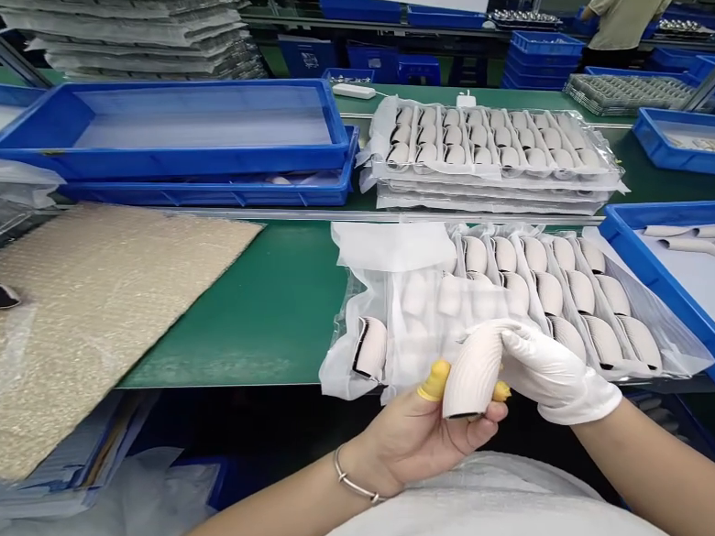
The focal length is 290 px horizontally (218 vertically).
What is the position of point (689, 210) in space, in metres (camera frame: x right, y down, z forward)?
(0.712, -0.173, 0.456)

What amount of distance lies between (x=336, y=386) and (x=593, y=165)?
2.187ft

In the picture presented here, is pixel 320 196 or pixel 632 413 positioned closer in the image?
pixel 632 413

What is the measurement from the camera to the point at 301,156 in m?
0.665

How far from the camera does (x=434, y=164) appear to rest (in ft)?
1.692

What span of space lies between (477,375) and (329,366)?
21.0 cm

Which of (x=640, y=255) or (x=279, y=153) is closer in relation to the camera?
(x=640, y=255)

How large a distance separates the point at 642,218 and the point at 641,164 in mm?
569

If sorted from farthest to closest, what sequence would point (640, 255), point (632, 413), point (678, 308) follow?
point (640, 255) → point (678, 308) → point (632, 413)

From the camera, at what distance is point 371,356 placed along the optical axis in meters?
0.379

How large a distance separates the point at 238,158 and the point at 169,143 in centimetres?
35.9

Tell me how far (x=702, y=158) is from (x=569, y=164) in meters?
0.546

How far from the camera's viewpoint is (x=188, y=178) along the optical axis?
2.524ft

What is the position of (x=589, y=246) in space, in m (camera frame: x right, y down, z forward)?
(0.427, -0.055, 0.440)

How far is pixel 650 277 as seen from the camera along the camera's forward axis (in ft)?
1.169

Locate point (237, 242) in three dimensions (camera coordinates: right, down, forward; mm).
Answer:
(-203, -60, 608)

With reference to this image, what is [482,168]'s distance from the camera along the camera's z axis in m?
0.488

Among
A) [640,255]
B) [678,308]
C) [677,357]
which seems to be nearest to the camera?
[677,357]

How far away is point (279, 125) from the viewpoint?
0.854m

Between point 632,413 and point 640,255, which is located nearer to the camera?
point 632,413

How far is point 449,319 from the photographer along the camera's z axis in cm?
39.7

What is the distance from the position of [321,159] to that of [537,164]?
446 mm

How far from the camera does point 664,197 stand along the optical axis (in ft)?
2.549
